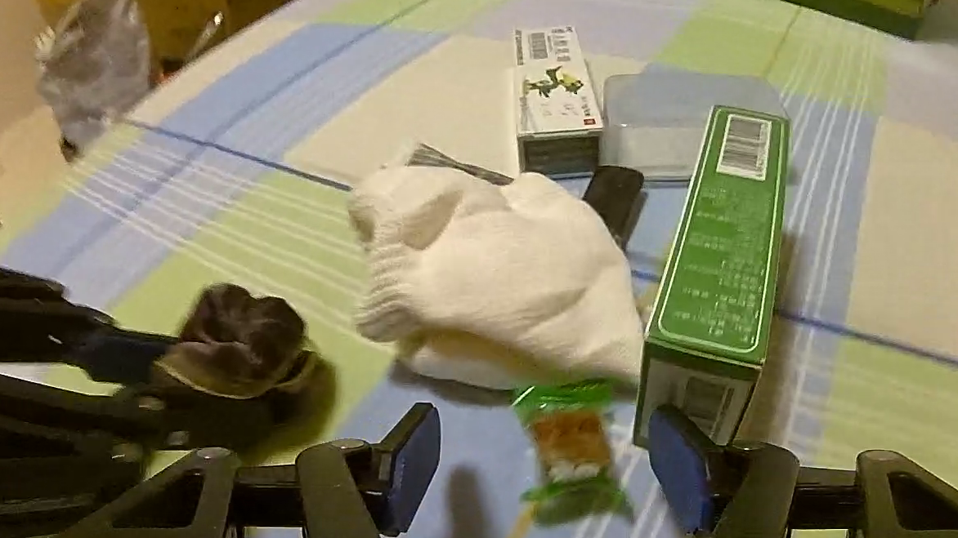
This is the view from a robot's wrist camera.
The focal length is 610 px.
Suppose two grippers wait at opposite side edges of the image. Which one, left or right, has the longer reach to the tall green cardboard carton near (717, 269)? Left.
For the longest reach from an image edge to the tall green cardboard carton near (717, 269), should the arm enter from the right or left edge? Left.
